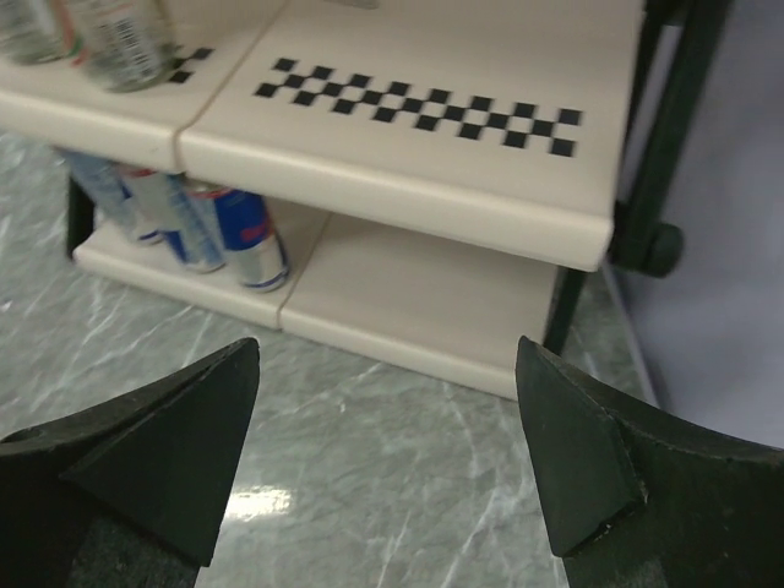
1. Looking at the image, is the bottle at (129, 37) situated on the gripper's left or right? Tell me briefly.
The bottle at (129, 37)? left.
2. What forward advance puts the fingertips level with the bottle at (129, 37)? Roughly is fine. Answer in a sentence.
I'd say 19 centimeters.
